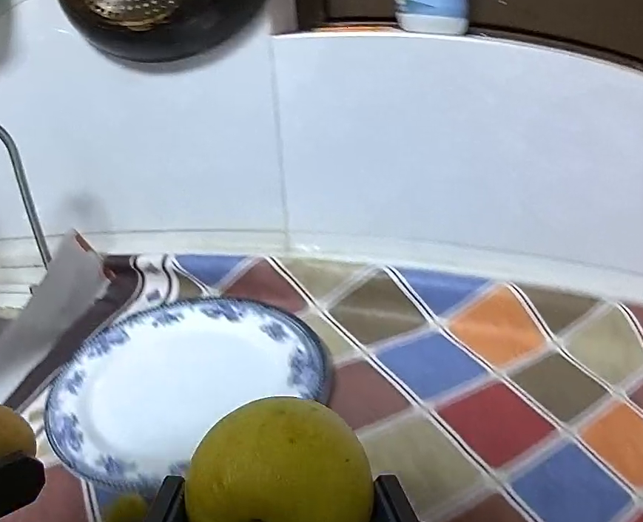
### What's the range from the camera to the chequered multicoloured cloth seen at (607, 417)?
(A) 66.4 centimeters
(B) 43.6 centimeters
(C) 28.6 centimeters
(C) 28.6 centimeters

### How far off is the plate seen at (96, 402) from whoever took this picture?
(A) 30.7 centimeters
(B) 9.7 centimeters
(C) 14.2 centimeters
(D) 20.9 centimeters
(A) 30.7 centimeters

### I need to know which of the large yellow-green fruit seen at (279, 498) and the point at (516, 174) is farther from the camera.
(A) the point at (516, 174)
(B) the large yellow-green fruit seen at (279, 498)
(A) the point at (516, 174)

